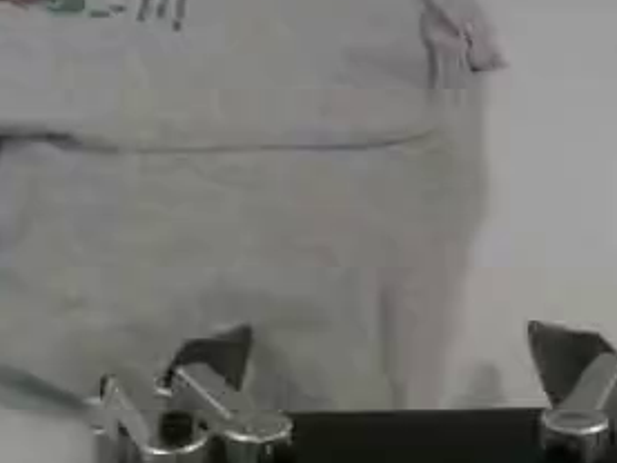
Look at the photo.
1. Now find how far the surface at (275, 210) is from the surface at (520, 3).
28.4 cm
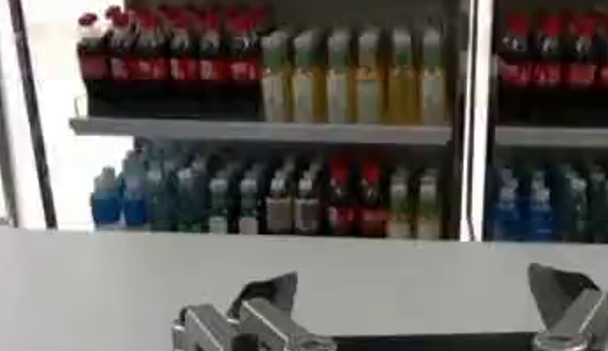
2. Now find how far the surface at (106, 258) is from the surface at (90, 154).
175.5 cm
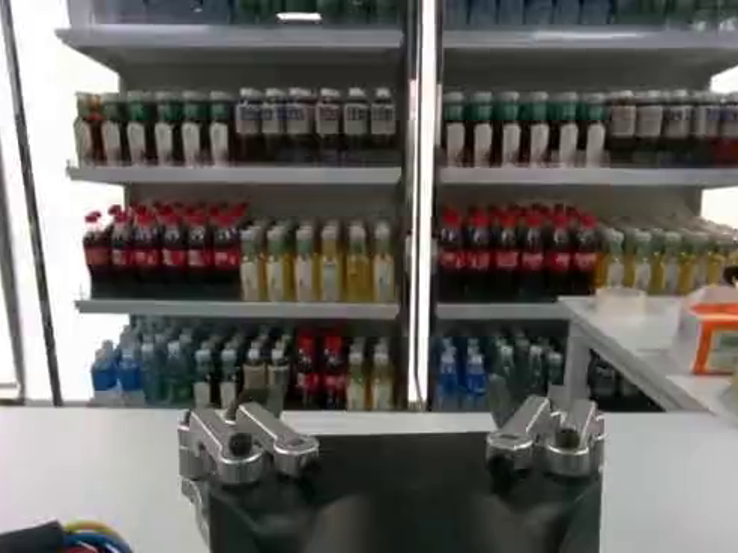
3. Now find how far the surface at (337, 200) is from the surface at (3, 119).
135.9 cm
